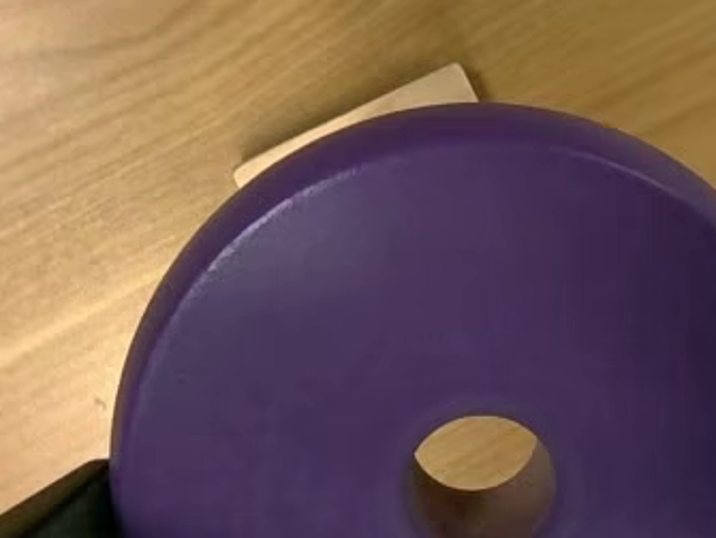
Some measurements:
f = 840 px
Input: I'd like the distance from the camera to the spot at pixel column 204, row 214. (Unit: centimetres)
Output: 30.0 centimetres
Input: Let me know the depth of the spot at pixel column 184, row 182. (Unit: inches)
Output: 11.7 inches
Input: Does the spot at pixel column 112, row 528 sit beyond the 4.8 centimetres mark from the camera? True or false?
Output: True
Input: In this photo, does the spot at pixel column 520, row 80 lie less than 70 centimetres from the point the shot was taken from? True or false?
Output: True
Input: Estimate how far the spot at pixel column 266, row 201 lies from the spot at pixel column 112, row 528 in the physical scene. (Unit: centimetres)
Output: 3.5 centimetres
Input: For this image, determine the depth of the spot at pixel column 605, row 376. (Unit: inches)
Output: 3.1 inches
